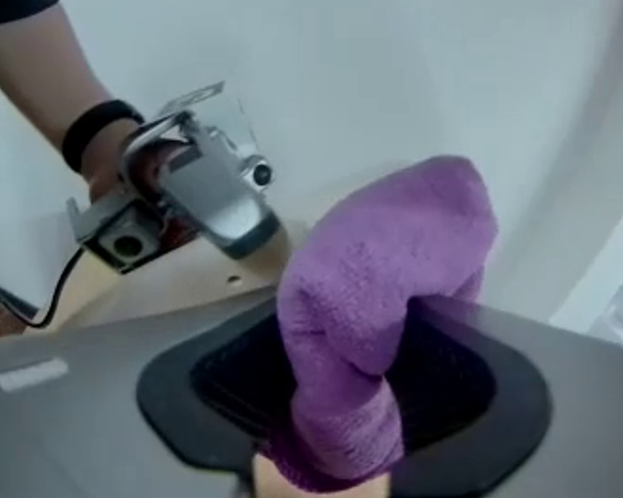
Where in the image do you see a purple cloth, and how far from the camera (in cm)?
(366, 283), 9 centimeters
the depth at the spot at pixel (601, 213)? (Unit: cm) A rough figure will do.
Around 70 centimeters.
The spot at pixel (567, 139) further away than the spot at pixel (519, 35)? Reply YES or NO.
YES.
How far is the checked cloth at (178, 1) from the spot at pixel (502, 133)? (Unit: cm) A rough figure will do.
Not found.
